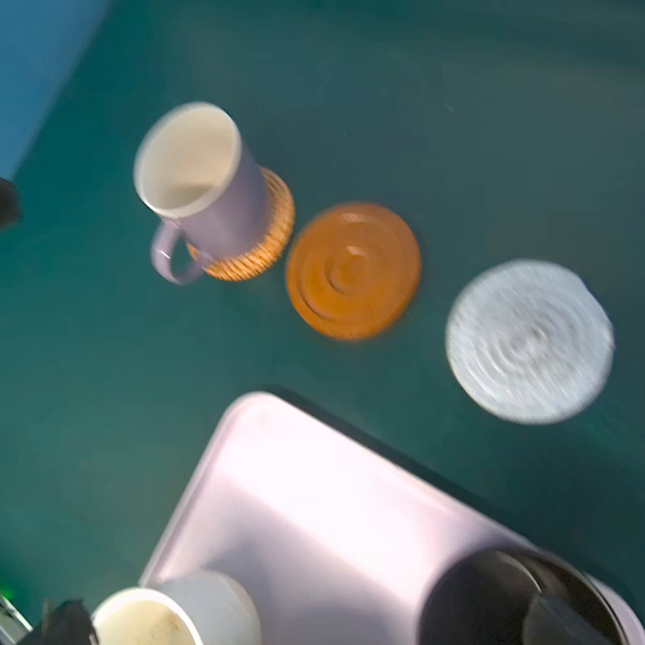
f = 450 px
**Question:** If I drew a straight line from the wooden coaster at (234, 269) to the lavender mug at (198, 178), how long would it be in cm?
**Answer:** 8 centimetres.

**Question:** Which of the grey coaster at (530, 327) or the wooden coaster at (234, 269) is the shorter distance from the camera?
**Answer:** The grey coaster.

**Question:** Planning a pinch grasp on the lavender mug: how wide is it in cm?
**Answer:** 8 centimetres.

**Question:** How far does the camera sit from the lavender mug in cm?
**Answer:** 36 centimetres.

